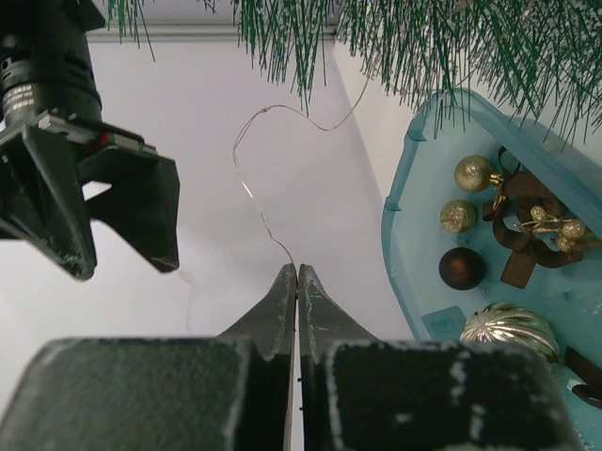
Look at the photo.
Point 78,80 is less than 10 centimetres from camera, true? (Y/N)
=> N
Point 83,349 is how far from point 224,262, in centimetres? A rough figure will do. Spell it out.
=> fifty-seven centimetres
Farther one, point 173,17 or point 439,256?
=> point 173,17
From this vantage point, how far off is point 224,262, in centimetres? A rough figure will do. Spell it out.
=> fifty-nine centimetres
